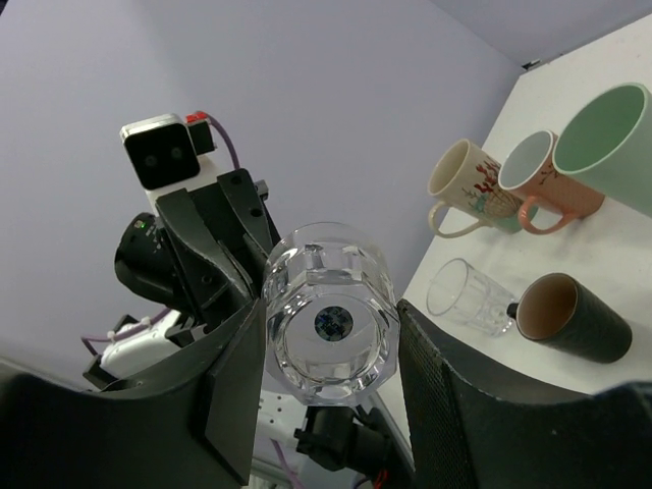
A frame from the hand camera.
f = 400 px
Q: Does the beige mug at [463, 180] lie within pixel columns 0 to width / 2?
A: no
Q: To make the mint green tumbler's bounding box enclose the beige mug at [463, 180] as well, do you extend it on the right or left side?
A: left
